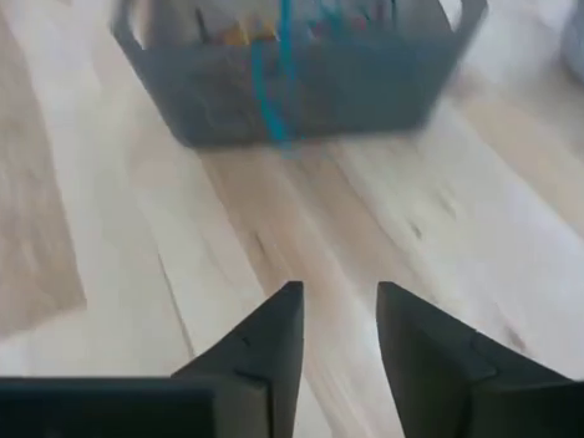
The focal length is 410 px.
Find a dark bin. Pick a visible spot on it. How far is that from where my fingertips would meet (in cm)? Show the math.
Where the fingertips would meet: pixel (343, 297), depth ≈ 10.9 cm
Dark bin: pixel (355, 81), depth ≈ 22.5 cm
Forward = object depth − fingertip depth = 22.5 − 10.9 = 11.6 cm
Right of the fingertips ≈ 1.8 cm
Down from the fingertips ≈ -10.0 cm
Total distance = √(forward² + right² + down²) = √(11.6² + 1.8² + (-10.0)²) = 15.4 cm
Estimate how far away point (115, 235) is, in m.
0.236
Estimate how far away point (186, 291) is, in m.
0.218
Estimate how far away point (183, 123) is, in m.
0.247
